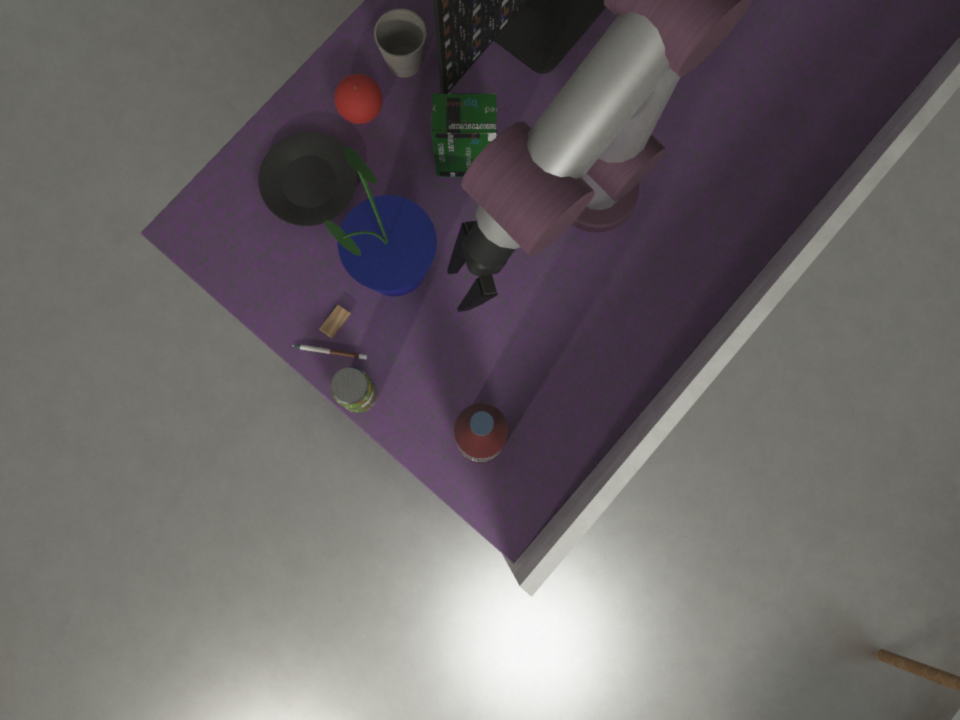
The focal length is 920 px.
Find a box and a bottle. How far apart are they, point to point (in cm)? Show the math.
Box: at (461, 130), depth ≈ 135.3 cm
Bottle: at (480, 432), depth ≈ 116.5 cm
Gap in the image plane ≈ 43.2 cm
Depth gap = 135.3 - 116.5 = 18.8 cm
Total distance = sqrt(gap in the image plane^2 + depth gap^2) = sqrt(43.2^2 + 18.8^2) = 47.1 cm
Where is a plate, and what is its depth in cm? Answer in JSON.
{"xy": [307, 179], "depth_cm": 152.6}
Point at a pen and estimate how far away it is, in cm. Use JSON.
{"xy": [331, 351], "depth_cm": 147.7}
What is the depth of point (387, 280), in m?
1.366
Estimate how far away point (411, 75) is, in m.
1.556
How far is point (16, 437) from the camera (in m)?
2.222
